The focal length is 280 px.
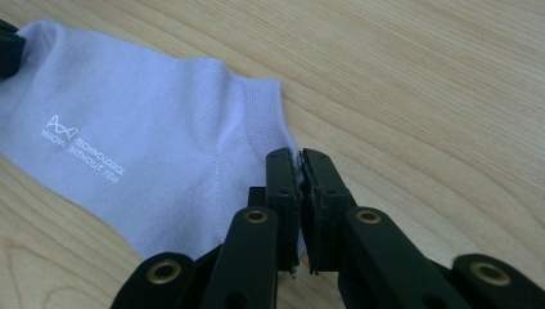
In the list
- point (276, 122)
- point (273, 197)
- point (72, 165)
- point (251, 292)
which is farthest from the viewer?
point (72, 165)

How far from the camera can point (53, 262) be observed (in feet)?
0.36

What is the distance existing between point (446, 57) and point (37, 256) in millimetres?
200

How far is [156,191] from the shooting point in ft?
0.31

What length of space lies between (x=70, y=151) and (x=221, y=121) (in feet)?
0.24

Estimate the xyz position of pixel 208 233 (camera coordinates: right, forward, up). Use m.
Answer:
(-0.020, 0.089, -0.025)

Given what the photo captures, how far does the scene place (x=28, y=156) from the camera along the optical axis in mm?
123

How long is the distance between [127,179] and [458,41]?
16.3 centimetres

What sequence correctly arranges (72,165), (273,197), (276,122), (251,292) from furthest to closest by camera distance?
(72,165) > (276,122) > (273,197) > (251,292)

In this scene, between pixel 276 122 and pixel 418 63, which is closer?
pixel 276 122

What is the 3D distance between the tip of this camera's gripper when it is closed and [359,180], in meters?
0.03

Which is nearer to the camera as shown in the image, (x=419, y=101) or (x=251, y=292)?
(x=251, y=292)

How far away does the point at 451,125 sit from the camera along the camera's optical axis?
0.394 ft

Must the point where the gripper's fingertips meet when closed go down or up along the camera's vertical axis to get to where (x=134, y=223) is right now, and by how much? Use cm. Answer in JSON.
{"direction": "down", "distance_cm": 1.7}

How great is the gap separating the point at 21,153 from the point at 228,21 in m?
0.12

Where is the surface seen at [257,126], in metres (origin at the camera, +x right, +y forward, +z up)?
(-0.005, 0.101, 0.010)

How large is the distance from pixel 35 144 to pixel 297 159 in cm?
11.8

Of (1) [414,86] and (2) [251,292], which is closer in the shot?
(2) [251,292]

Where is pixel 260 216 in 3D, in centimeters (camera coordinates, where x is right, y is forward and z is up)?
(-0.3, 7.1, -1.6)

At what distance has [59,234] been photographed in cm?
11.3

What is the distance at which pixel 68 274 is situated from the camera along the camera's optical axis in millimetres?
106

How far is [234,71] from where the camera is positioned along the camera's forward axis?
0.14 meters

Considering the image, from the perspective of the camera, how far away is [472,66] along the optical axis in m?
0.13

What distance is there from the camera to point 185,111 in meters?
0.11

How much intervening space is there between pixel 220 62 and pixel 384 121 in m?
0.08

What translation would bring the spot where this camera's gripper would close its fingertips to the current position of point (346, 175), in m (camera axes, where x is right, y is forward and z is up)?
(0.022, 0.002, -0.002)

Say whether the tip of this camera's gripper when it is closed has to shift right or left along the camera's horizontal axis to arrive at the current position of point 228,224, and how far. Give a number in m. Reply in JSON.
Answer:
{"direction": "left", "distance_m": 0.023}
